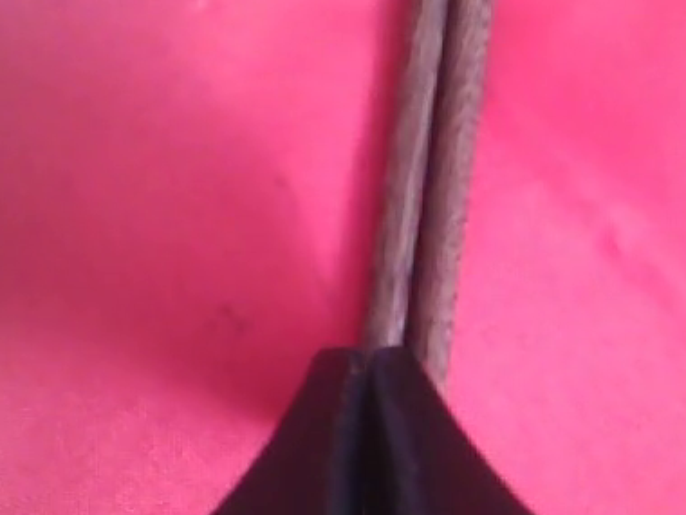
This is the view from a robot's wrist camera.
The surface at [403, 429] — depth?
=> Around 3.8 in
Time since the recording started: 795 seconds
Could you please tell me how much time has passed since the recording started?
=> 795 seconds
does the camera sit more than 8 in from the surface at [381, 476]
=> No
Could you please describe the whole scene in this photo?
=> Two thin brown rods with a wood-like grain lie side by side on a bright pinkish-red surface. The dark fingers of a gripper reach in from the bottom edge, near the lower ends of the rods. The picture is somewhat blurry, and the surface has a few faint darker marks.
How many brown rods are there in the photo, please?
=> There are two brown rods.
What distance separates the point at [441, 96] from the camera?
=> Around 5.7 in
